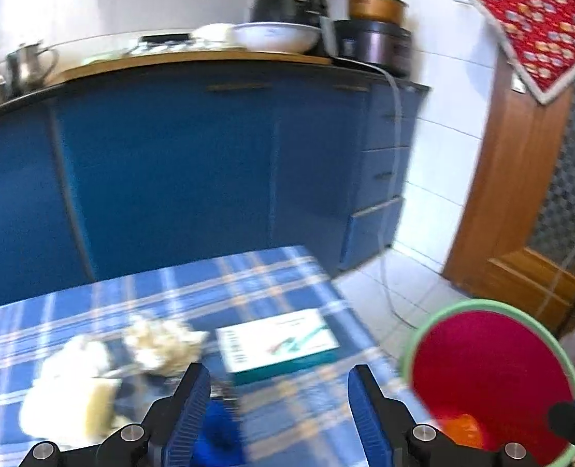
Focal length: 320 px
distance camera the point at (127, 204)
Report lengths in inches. 21.4 in
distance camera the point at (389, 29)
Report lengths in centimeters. 90.9 cm
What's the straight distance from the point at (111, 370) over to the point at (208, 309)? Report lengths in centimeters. 12.6 cm
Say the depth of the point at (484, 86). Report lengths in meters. 0.950 m
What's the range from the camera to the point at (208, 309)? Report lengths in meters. 0.306 m
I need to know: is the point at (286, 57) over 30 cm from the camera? yes
